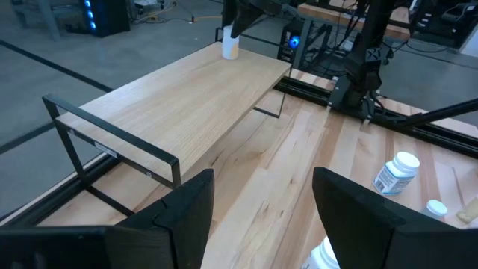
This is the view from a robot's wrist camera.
Aligning with the small bottle near (435, 210). Lateral correction? Vertical correction? (in centimeters) A rough figure will do.
30 cm to the right and 19 cm down

How far past the fingertips, in the pointing direction, is the small bottle near (435, 210)? (in centimeters) A rough figure will do.
23 cm

What's the approach distance from the fingertips to the white bottle near (397, 172)? (in centimeters) A rough figure will do.
29 cm

